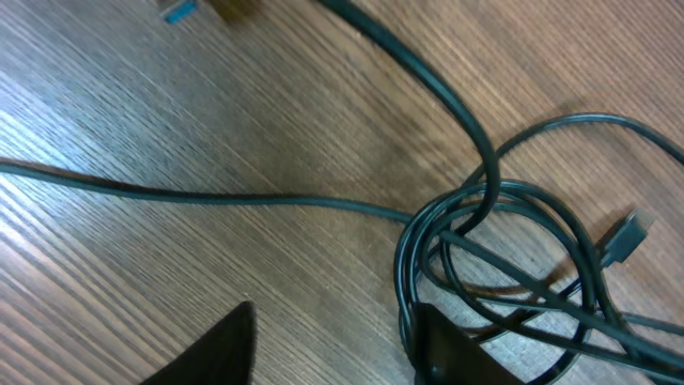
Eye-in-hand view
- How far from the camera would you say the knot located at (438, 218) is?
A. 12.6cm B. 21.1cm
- A
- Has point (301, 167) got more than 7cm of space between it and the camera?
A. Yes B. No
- A
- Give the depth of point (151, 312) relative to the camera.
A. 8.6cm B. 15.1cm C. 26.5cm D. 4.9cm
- B
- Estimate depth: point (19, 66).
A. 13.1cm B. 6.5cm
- A
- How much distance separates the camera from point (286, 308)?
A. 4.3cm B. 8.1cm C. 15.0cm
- C
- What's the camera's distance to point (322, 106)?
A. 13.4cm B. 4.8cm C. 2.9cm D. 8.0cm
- A
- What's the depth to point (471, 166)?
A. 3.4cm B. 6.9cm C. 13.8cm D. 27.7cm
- C
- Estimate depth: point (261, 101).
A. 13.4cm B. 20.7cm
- A
